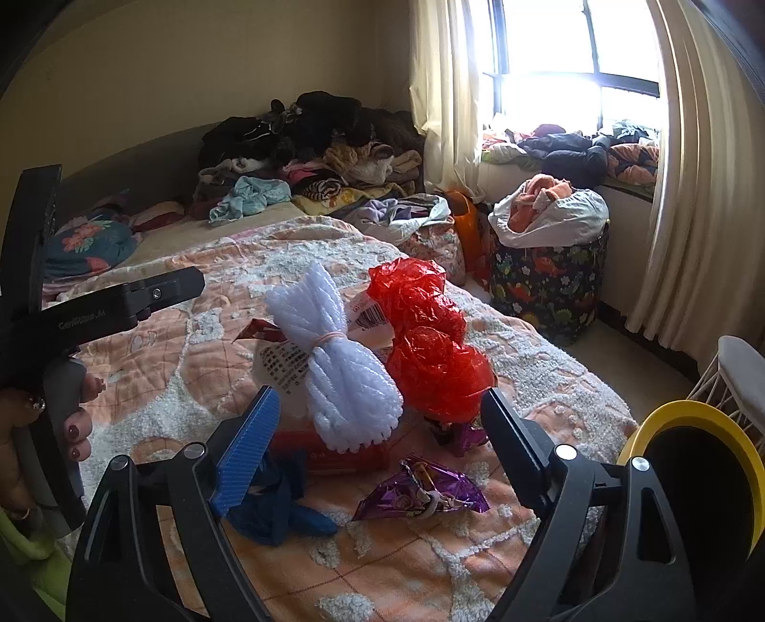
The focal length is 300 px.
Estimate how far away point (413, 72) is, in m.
1.456
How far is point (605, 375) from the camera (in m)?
0.876
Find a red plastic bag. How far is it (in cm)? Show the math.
Location: (407, 288)
Endpoints: (369, 295), (453, 302)
Size in pixels = sqrt((453 - 369)^2 + (302 - 295)^2) = 84 px
Actual size ≈ 6.8 cm
Depth = focal length * actual size / size in pixels = 300 * 6.8 / 84 = 24.3 cm
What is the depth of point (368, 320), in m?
0.245
